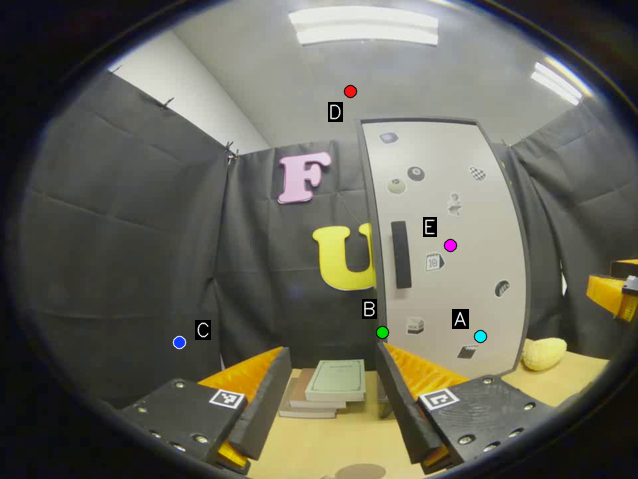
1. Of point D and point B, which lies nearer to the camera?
point B
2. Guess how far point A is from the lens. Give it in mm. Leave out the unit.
326
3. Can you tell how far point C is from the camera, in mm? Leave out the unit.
655
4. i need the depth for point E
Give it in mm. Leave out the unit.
406
